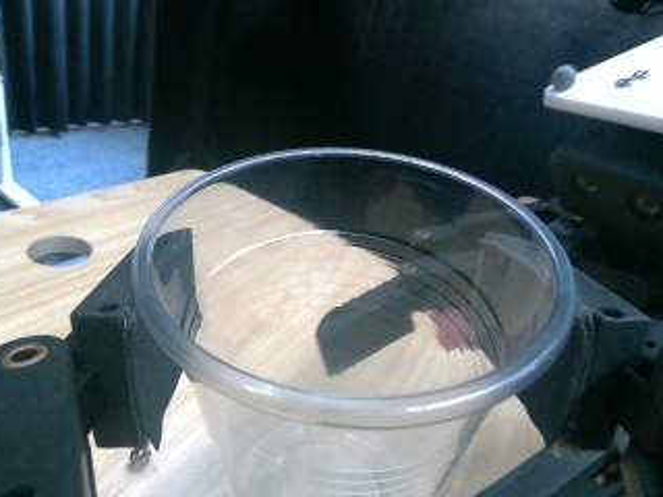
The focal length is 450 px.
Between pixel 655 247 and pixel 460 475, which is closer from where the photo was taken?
pixel 655 247

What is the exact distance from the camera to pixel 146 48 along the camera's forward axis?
89.49 inches

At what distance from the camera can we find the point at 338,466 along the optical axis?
0.07 meters

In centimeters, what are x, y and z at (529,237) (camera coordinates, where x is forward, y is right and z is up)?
(9.4, 3.9, 0.2)

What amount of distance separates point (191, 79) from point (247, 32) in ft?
0.77

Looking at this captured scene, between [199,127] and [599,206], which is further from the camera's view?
[199,127]

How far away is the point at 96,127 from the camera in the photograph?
89.64 inches

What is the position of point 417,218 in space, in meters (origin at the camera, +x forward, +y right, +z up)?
(0.129, 0.024, 0.008)

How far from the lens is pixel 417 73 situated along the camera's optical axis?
1166 millimetres

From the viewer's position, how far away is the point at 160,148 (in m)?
1.51

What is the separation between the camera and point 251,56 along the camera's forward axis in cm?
132.2

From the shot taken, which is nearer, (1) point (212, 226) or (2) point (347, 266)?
(1) point (212, 226)

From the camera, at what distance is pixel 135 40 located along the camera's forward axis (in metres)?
2.22

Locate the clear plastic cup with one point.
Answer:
(353, 332)

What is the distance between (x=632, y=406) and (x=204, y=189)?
87 mm

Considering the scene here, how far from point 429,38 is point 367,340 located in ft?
3.76

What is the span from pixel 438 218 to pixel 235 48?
4.554 ft

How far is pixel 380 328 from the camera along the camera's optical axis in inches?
5.91
